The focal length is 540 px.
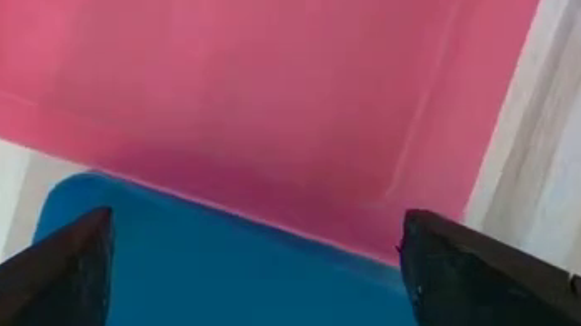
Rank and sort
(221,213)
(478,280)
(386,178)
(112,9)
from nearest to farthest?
(478,280) → (221,213) → (112,9) → (386,178)

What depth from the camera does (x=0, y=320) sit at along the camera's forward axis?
60 mm

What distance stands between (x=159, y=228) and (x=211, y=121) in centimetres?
6.7

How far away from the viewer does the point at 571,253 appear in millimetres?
308

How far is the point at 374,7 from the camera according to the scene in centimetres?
27.8

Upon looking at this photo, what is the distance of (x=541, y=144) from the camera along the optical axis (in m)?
0.298

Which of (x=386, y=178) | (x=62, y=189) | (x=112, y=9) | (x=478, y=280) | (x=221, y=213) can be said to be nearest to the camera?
(x=478, y=280)

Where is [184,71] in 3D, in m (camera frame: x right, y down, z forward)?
(-0.055, -0.047, 0.273)

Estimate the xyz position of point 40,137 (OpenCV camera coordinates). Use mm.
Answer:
(-132, -13, 270)

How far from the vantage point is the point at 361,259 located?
9.17 inches

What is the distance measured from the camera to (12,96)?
264 millimetres

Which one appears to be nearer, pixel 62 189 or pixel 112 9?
pixel 62 189

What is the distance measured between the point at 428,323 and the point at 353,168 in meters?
0.189

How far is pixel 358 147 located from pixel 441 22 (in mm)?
75

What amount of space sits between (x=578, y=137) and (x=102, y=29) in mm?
249

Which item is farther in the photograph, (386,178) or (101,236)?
(386,178)

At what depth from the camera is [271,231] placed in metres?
0.228

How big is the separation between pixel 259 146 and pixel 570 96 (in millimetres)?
158

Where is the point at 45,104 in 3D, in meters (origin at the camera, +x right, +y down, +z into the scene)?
(-0.128, -0.030, 0.267)

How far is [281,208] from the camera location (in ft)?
0.939

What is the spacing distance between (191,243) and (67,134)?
0.094m

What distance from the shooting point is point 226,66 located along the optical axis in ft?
0.901

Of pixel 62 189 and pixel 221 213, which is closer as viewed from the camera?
pixel 62 189
